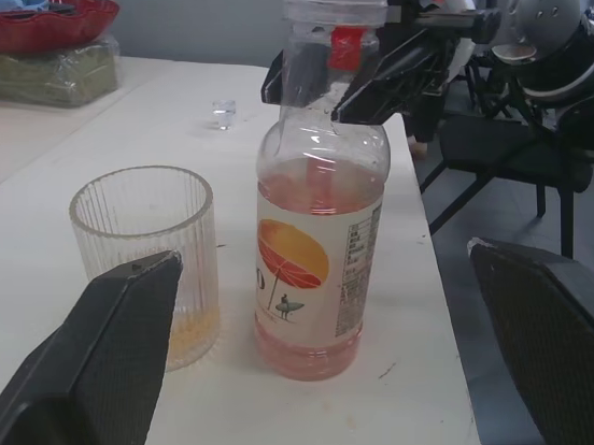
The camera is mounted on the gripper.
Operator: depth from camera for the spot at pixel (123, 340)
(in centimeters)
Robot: 6.8 centimeters.
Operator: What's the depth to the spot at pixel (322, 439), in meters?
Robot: 0.210 meters.
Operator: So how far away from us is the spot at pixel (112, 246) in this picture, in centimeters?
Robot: 18.6 centimeters.
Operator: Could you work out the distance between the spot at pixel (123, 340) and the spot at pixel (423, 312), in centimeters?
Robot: 24.5 centimeters.
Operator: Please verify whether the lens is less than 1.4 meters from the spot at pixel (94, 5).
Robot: Yes.
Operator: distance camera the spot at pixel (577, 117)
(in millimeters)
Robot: 304 millimeters.
